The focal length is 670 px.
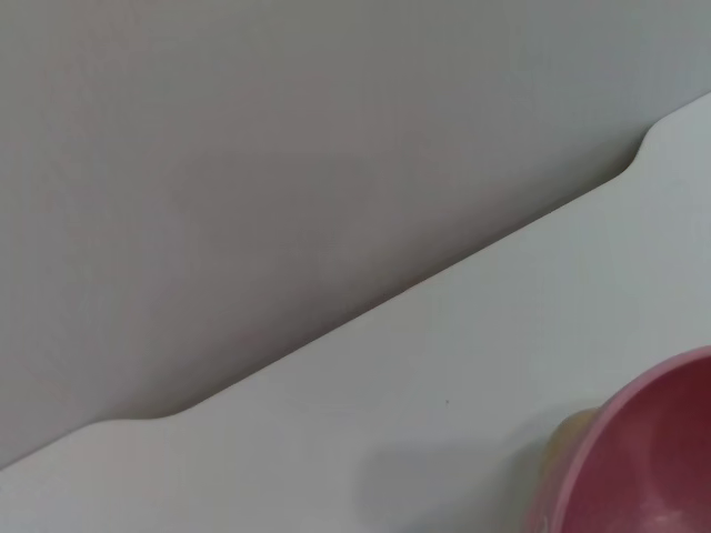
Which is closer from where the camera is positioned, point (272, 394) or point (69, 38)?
point (69, 38)

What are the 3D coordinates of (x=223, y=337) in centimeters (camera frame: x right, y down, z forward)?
(-7.2, 3.9, 39.3)

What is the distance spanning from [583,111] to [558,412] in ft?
0.616

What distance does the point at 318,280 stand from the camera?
40.0cm

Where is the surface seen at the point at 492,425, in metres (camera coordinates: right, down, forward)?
(0.072, 0.078, 0.340)

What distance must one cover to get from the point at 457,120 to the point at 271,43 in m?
0.126

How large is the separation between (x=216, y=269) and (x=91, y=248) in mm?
67

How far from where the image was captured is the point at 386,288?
1.446 feet

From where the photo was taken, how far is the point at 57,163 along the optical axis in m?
0.265

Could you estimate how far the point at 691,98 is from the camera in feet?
1.516

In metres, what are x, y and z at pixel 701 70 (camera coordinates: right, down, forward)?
(0.230, -0.130, 0.445)

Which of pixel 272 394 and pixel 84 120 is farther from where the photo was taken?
pixel 272 394

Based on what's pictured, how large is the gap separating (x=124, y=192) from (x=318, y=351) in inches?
5.91

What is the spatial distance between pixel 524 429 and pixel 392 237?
135 millimetres

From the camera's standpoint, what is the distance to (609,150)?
0.457m

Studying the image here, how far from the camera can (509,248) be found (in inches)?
16.22

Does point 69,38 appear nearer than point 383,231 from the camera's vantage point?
Yes

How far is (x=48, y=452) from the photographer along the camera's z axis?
15.01 inches

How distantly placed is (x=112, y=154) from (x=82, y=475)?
0.622ft

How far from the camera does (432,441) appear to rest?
34.0 cm

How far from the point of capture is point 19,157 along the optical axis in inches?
10.06
